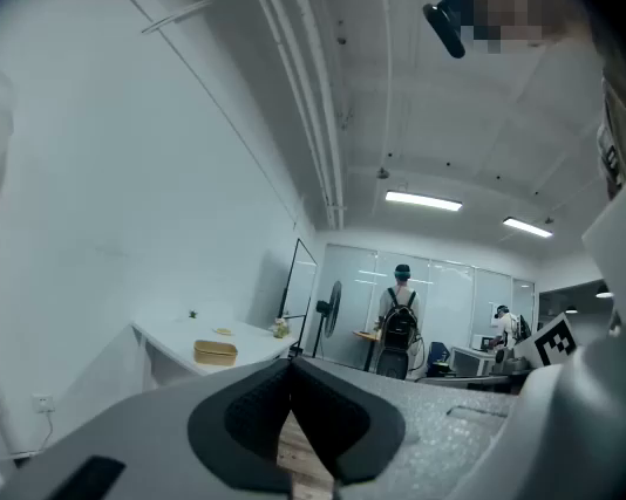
Does the spot at pixel (226, 169) lie farther from the camera than the spot at pixel (367, 252)?
A. No
B. Yes
Answer: A.
what is distance of the spot at pixel (429, 139) to the camera
A. 8.5 feet
B. 5.4 feet
Answer: A.
Find the depth of the spot at pixel (373, 315).
A. 5.6 feet
B. 2.7 feet
C. 11.3 feet
Answer: C.
Is it the spot at pixel (229, 285) or the spot at pixel (329, 309) that's closer to the camera?
A. the spot at pixel (329, 309)
B. the spot at pixel (229, 285)
Answer: B.
What's the camera's distance to the spot at pixel (422, 158)?
A. 83.6 feet
B. 20.1 feet
C. 9.8 feet
D. 41.0 feet
Answer: C.
Estimate the real-world distance between the spot at pixel (373, 315) and the spot at pixel (226, 169).
A. 11.6 feet
B. 34.5 feet
C. 20.0 feet
Answer: A.
Quick check: how far is the spot at pixel (422, 158) from the spot at pixel (329, 309)?
A. 4.5 feet
B. 10.6 feet
C. 6.9 feet
D. 16.3 feet
Answer: B.
